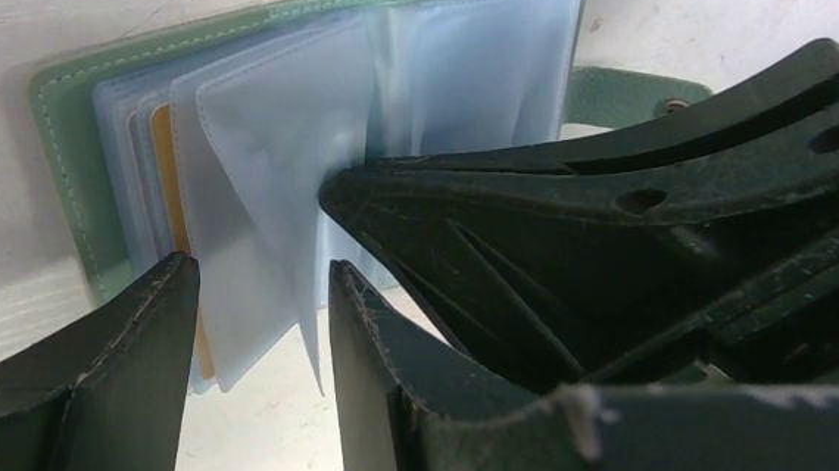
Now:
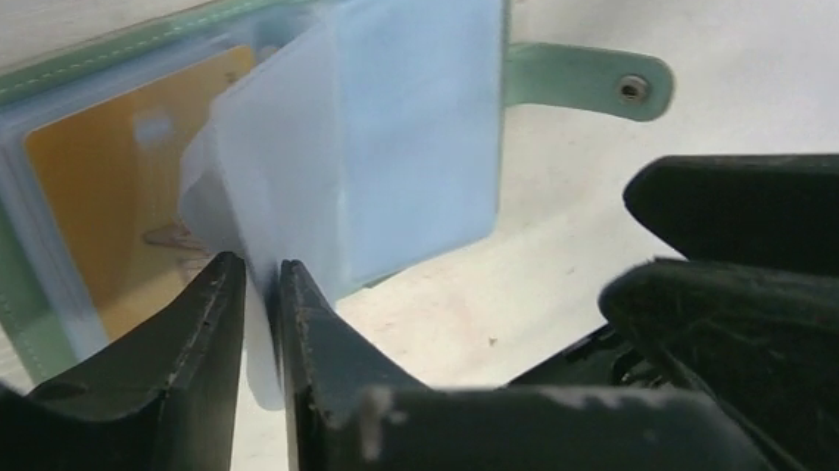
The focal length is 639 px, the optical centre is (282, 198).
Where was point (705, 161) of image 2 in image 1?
moved
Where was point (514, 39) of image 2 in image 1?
[578, 62]
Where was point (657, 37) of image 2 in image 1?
[694, 71]
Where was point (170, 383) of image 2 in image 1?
on the gripper
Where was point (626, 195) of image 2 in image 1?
moved
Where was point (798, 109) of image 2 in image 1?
hidden
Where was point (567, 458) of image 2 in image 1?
on the gripper
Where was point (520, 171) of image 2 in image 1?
hidden
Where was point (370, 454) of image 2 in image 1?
on the gripper
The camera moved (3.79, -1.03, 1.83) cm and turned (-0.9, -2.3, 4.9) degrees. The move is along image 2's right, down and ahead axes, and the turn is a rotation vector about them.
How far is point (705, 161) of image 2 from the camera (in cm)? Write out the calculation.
In image 1: it moved, so can't triangulate
Depth: about 13.0 cm
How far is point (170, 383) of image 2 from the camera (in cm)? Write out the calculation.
In image 1: it moves with the camera, so can't triangulate
Depth: about 7.7 cm
